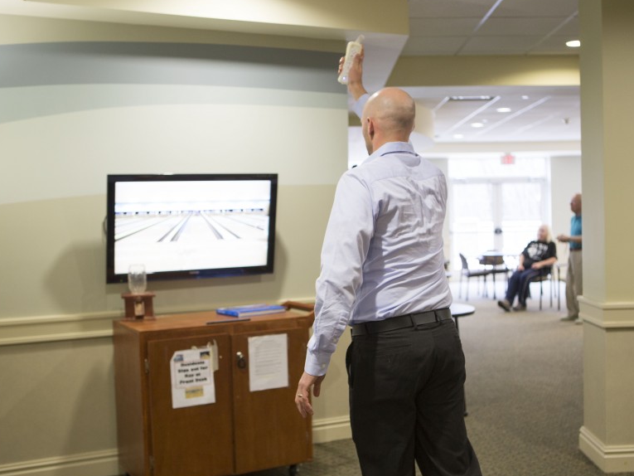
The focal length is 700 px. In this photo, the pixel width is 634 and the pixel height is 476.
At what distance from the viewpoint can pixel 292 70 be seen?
4.69m

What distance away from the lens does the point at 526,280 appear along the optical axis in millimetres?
10735

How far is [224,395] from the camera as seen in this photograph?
154 inches

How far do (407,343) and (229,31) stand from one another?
2.88 metres

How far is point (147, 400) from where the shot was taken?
3.75 meters

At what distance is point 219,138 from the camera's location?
4.50 meters

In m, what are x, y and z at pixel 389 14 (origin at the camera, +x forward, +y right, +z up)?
(4.66, 0.48, 1.49)

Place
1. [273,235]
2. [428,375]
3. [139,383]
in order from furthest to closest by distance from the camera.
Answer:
[273,235], [139,383], [428,375]

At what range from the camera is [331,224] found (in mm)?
2332

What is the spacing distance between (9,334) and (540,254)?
869 centimetres

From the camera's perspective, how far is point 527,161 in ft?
53.4

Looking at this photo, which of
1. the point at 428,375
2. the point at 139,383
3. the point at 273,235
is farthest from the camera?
the point at 273,235

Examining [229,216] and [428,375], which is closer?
[428,375]

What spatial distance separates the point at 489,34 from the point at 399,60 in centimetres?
121

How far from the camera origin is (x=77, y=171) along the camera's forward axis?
4.18 metres

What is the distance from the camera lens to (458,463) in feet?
7.91

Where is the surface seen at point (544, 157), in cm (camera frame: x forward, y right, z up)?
(1607, 527, 187)

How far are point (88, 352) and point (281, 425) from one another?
123 cm

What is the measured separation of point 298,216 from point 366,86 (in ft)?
9.15

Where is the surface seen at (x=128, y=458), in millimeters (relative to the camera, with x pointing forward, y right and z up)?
(4034, -1067, -1250)

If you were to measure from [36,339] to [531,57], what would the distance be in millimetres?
5360

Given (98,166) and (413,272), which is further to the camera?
(98,166)

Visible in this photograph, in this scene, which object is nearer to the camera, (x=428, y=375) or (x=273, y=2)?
(x=428, y=375)
